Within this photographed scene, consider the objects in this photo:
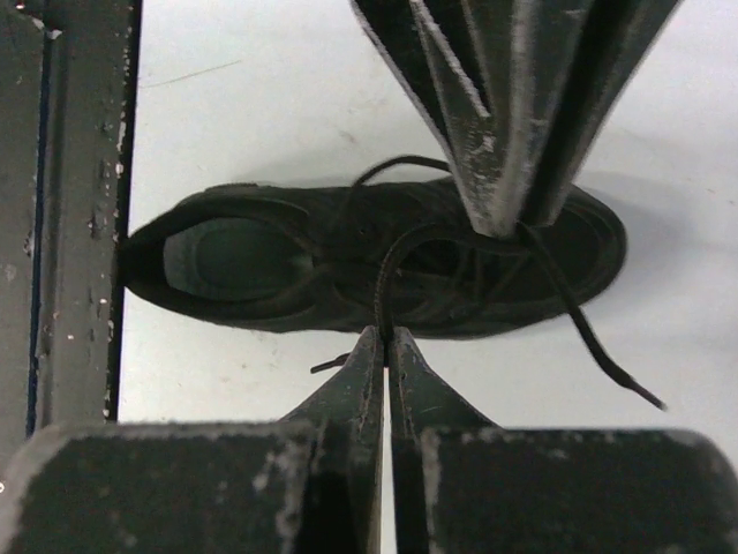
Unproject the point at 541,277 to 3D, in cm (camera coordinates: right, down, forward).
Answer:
(9.3, 0.0, 26.4)

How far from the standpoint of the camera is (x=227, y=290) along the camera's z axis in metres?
0.28

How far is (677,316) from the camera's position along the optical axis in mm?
316

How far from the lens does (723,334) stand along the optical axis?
31.3 cm

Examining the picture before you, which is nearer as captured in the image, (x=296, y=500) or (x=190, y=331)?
(x=296, y=500)

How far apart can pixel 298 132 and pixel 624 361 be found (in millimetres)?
268

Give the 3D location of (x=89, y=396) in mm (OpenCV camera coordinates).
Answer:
(-208, 89, 375)

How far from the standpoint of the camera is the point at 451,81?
12.3 cm

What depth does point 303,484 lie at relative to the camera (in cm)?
3.7

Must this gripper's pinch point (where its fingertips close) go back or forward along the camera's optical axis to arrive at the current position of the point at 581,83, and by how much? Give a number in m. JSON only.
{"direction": "back", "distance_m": 0.038}

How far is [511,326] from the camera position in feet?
0.96

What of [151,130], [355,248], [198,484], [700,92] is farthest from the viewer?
[151,130]

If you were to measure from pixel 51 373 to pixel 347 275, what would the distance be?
27.6 centimetres

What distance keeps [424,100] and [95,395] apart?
35.1cm

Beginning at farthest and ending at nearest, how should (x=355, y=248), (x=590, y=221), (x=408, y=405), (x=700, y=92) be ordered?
(x=700, y=92) → (x=590, y=221) → (x=355, y=248) → (x=408, y=405)

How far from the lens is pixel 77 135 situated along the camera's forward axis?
356mm

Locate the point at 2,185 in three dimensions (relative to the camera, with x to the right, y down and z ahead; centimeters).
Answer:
(-26.3, -6.6, 36.4)

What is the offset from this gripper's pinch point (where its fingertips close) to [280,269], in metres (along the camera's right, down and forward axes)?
(-0.051, -0.022, 0.115)

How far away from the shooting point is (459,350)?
0.34 m

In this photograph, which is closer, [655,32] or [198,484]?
[198,484]

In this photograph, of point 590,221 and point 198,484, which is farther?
point 590,221

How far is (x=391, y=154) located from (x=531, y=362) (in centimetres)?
16.9

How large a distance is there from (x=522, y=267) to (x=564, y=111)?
15.0cm

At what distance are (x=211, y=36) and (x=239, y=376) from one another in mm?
236

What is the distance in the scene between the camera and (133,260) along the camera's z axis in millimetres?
244

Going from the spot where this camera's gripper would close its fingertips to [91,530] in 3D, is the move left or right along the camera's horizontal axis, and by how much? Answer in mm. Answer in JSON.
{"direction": "left", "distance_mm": 22}

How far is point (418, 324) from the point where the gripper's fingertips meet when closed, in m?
0.13
